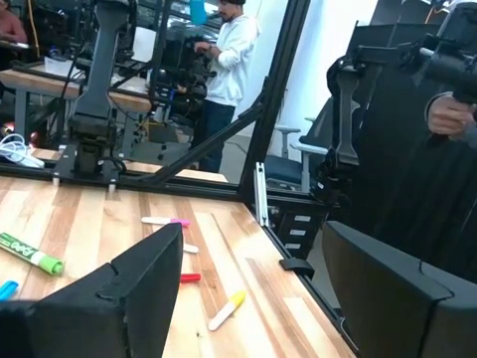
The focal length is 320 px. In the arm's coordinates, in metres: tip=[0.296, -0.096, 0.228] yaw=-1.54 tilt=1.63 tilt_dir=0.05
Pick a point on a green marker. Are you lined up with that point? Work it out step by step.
Green marker: pixel (9, 243)
Spot straight below the gripper: below the picture
Offset right in the picture ≈ -0.265 m
Offset up in the picture ≈ 0.278 m
Picture right, in the arm's axes = (cos(yaw), sin(yaw)) = (cos(-1.54), sin(-1.54)) = (0.031, -1.000)
Picture up, in the arm's axes = (-sin(yaw), cos(yaw)) = (1.000, 0.031)
Move = offset right × picture right + offset up × picture up = -0.265 × (0.031, -1.000) + 0.278 × (1.000, 0.031) = (0.270, 0.274) m
Target = tip + move = (0.296, -0.096) + (0.270, 0.274) = (0.566, 0.178) m
Distance to move = √(0.270² + 0.274²) = 0.385 m
Lined up (within 0.02 m)? 0.385 ≥ 0.02, so no
